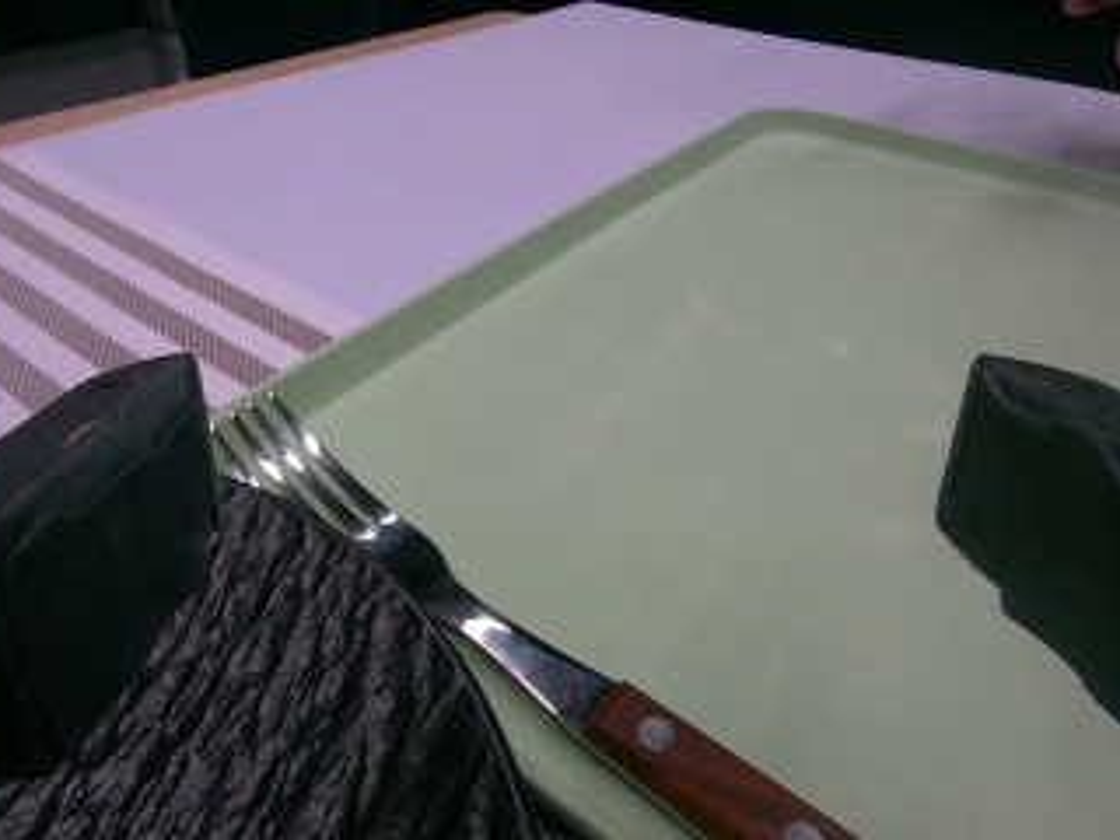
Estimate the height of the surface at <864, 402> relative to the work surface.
0.0 centimetres.
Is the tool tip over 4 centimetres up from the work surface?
Yep.
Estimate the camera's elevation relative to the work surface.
13.1 centimetres.
